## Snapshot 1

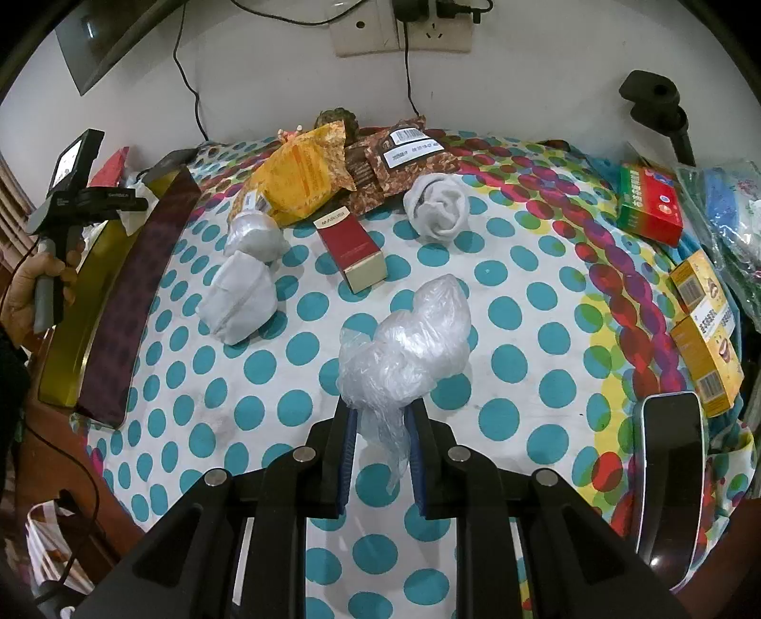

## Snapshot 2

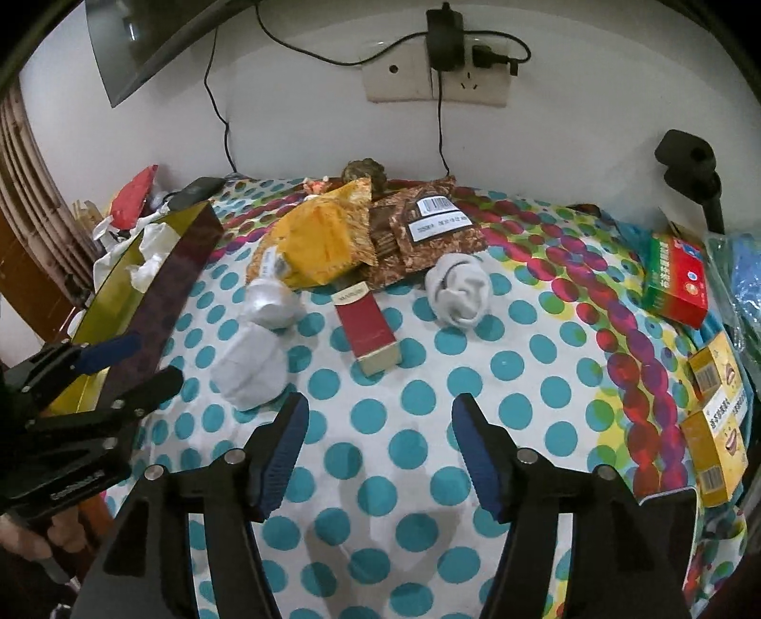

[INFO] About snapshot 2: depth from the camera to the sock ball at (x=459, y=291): 0.18 m
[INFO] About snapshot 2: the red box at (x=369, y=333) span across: 0.03 m
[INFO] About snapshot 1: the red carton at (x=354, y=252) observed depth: 0.19 m
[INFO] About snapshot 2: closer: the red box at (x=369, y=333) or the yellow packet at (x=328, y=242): The red box
